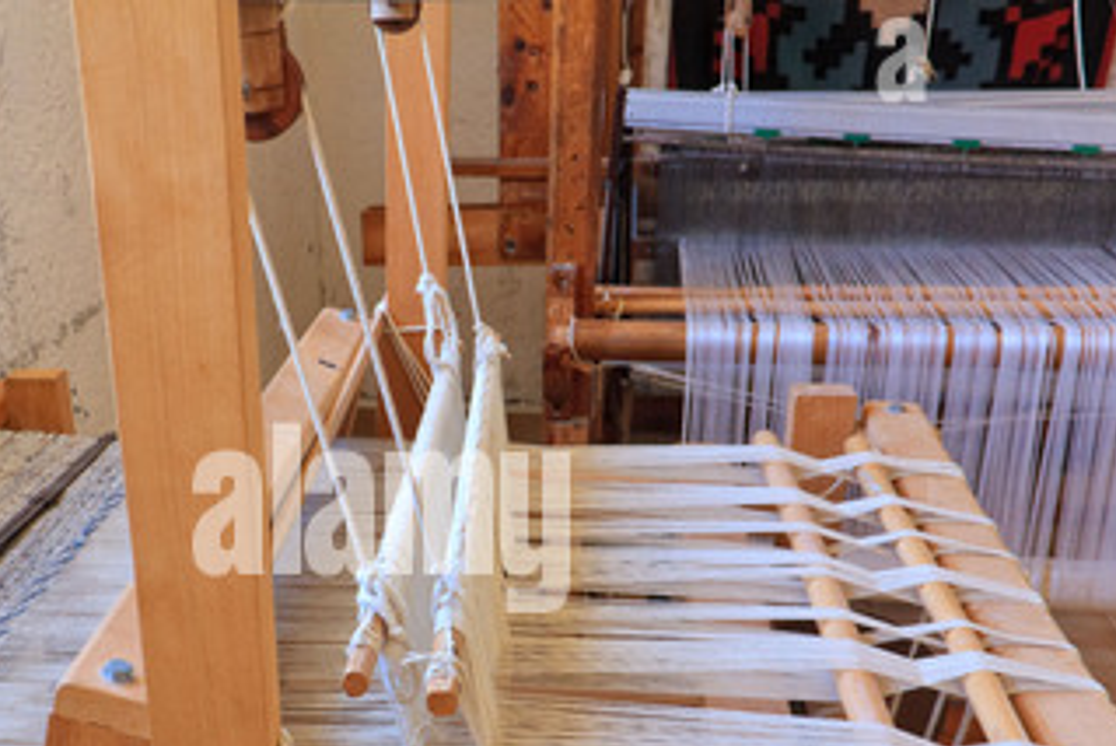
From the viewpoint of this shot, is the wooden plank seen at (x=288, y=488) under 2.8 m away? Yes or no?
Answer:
Yes
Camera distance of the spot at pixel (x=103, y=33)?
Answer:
1.3 m
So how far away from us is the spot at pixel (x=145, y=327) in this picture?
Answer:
1.3 m
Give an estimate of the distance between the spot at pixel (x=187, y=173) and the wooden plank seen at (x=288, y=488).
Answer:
0.6 m
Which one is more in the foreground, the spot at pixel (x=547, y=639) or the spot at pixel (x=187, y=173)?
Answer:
The spot at pixel (x=187, y=173)
